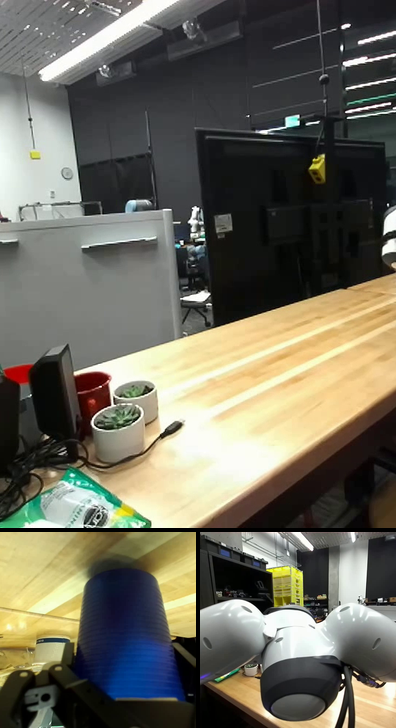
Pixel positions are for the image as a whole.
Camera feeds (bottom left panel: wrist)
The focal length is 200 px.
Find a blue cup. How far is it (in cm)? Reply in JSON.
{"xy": [123, 622], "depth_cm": 13.4}
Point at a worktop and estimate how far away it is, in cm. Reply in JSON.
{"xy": [5, 567], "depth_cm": 16.2}
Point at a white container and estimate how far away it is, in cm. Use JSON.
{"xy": [50, 651], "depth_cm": 42.8}
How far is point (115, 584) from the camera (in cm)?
15.1
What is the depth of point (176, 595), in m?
0.226
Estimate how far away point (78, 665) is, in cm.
13.5
